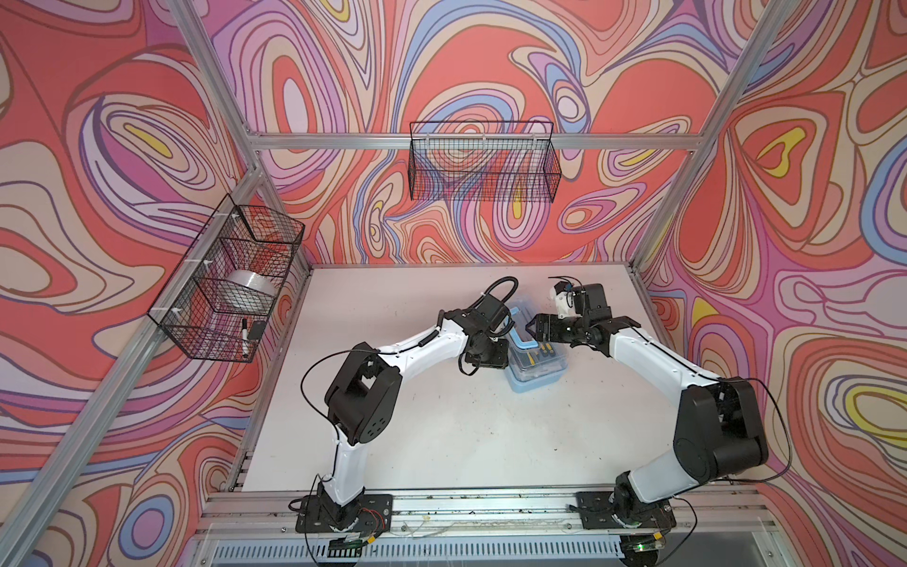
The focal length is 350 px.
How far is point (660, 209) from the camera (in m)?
1.106
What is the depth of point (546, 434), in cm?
86.7
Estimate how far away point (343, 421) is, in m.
0.531
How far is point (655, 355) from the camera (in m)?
0.557
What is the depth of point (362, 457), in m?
0.593
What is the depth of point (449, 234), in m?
1.192
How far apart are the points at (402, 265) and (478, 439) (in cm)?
67.9
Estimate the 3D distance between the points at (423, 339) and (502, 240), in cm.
72.5
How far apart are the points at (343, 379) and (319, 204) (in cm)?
73.8
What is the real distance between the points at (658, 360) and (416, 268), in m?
0.906
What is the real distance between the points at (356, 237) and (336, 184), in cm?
20.4
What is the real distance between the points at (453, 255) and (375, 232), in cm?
28.5
